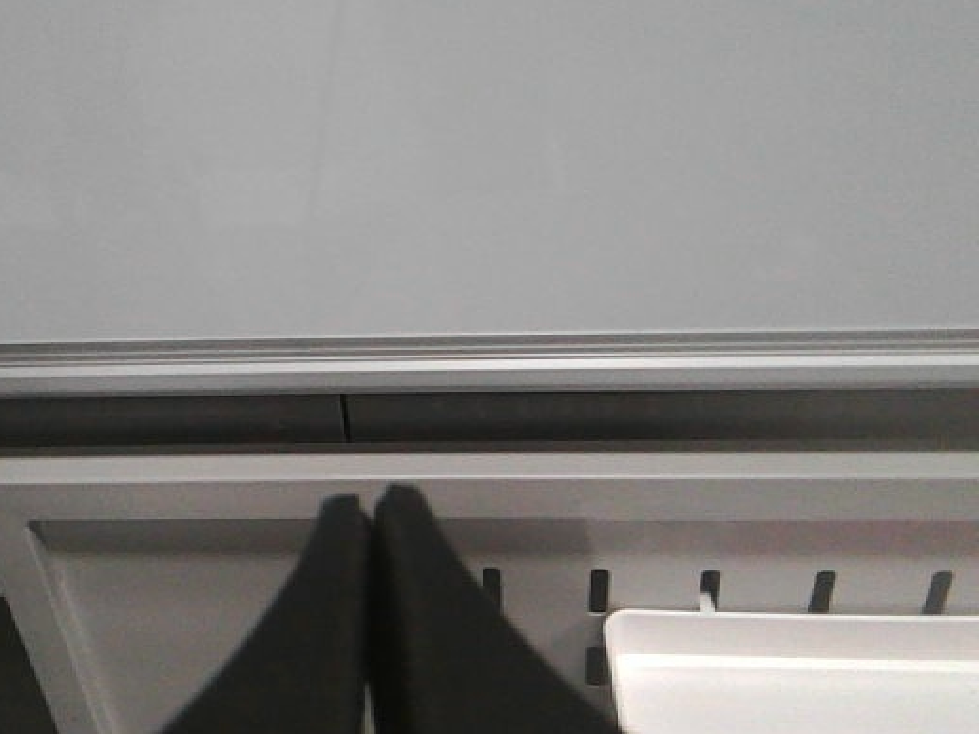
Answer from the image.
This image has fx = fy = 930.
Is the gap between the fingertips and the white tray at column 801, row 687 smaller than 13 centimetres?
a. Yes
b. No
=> b.
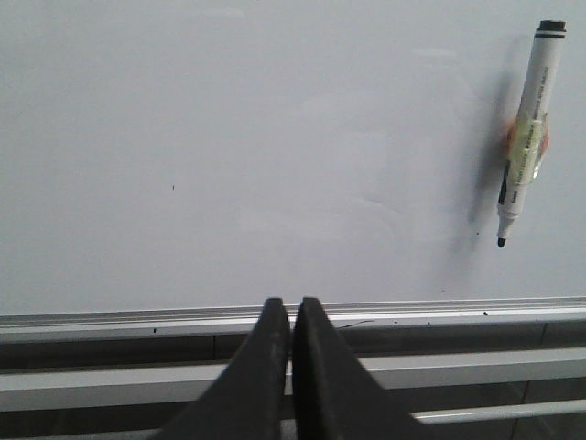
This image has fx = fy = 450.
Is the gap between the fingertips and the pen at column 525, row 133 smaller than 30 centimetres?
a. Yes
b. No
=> a.
